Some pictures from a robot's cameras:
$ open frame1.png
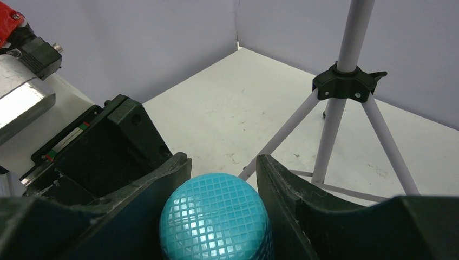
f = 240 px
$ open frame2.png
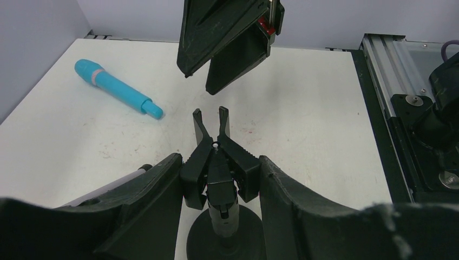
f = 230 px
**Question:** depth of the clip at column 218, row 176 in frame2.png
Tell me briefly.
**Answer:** Depth: 0.126 meters.

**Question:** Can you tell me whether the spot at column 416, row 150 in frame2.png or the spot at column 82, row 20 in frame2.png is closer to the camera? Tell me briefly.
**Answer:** The closer one is the spot at column 416, row 150 in frame2.png.

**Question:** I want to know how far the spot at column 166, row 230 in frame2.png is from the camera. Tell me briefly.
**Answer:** Somewhere near 0.103 meters.

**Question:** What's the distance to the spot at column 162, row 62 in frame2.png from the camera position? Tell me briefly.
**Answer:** Its depth is about 0.545 meters.

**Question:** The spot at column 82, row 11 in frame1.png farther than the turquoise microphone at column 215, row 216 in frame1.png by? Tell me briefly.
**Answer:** It's 0.457 meters farther away.

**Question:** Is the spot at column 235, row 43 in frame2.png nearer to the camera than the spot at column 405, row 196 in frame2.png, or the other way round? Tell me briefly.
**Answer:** The spot at column 235, row 43 in frame2.png is nearer the lens.

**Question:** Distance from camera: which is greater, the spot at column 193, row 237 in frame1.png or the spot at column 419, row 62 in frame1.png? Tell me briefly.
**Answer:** the spot at column 419, row 62 in frame1.png

